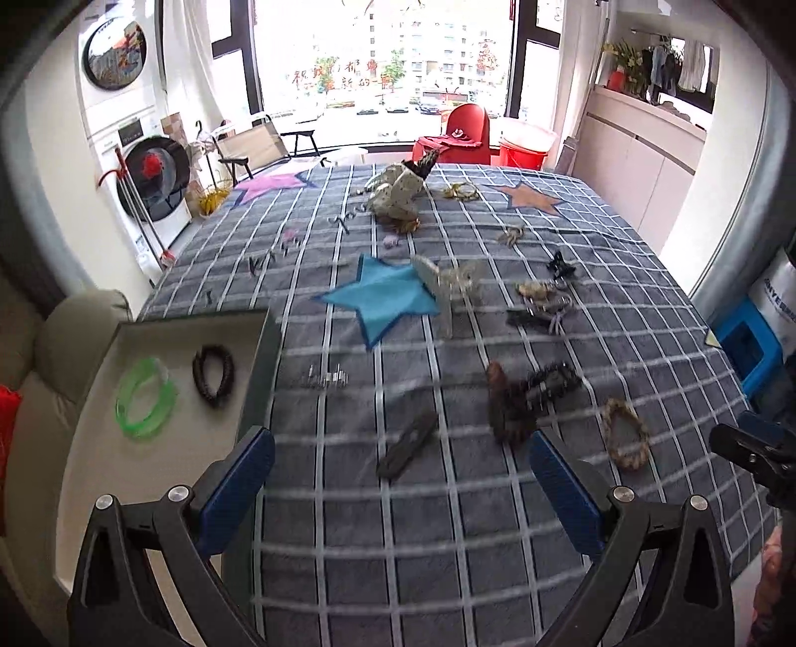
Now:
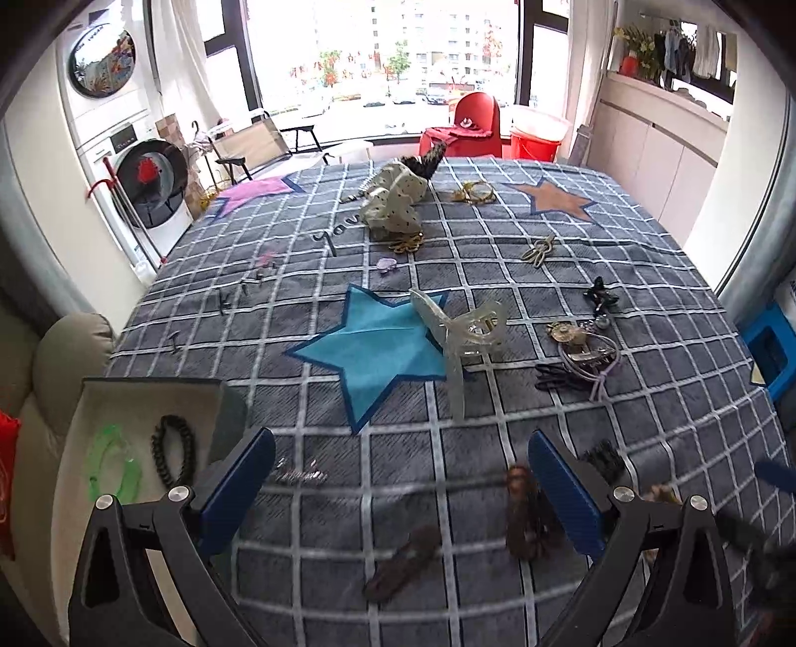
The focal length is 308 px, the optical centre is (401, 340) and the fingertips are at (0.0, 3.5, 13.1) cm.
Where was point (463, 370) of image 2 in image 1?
[451, 309]
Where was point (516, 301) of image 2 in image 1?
[491, 268]
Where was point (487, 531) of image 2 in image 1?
[474, 418]
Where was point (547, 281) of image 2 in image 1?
[517, 256]
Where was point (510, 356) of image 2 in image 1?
[486, 302]
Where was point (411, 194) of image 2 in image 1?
[411, 189]
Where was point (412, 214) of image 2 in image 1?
[410, 205]
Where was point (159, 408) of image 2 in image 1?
[200, 339]
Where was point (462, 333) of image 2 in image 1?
[449, 280]
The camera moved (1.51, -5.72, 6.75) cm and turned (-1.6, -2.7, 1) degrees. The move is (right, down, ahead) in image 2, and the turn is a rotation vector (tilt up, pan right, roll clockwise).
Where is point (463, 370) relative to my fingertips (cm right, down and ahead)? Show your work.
Same point in image 1: (451, 309)
Lens distortion: small
Corrected for the turn = (451, 309) rotated by (1.6, 2.7, -1) degrees = (466, 299)
Disparity in y = 299 - 370 = -71 px
Pixels from centre = 299 - 340 = -41 px
Depth = (focal length * move down - pixels from centre * move ahead) / disparity = (308 * (-5.72) - (-41) * 6.75) / (-71) = (-1761.76 - (-276.75)) / (-71) = -1485.01 / (-71) = 20.9 cm
Right of the camera = (x - centre x) * depth / focal length = (463 - 401) * 20.9 / 308 = 4.2 cm
Down from the camera = (y - centre y) * depth / focal length = (370 - 340) * 20.9 / 308 = 2.0 cm
From the fingertips = (right, down, depth) - fingertips = (4.2, 2.0, 20.9) - (0.0, 3.5, 13.1) = (4.2, -1.5, 7.8) cm
Between the fingers? no
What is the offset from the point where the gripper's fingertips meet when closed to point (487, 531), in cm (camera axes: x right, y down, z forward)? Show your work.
Same point in image 1: (474, 418)
Lens distortion: too large to triangulate
Depth by eye ≈ 14.3 cm
Right of the camera ≈ 4.8 cm
Down from the camera ≈ 10.6 cm
From the fingertips = (right, down, depth) - fingertips = (4.8, 10.6, 14.3) - (0.0, 3.5, 13.1) = (4.8, 7.1, 1.2) cm
Between the fingers? no
